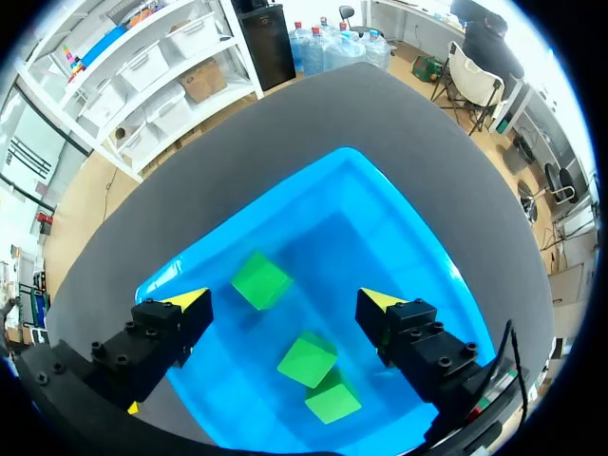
### Determine whether the spot at (x=135, y=316) is positioned farther from the camera than the spot at (x=151, y=147).
Options: Yes | No
No

### Find the real distance, not the image one, between the spot at (x=353, y=201) and the spot at (x=135, y=316).
Options: 15 centimeters | 22 centimeters
15 centimeters

### For this image, is the spot at (x=186, y=126) less than 200 centimeters away from the camera?
Options: No | Yes
Yes

### How much farther away does the spot at (x=405, y=68) sit than the spot at (x=353, y=201)?
Options: 34 centimeters | 62 centimeters | 112 centimeters
112 centimeters

### Figure out whether the spot at (x=195, y=149) or the spot at (x=385, y=66) is nearer the camera.
Options: the spot at (x=385, y=66) | the spot at (x=195, y=149)
the spot at (x=195, y=149)

### Estimate how far the spot at (x=405, y=68) lies from the spot at (x=385, y=66) in the physical scene.
Options: 33 centimeters | 57 centimeters
57 centimeters

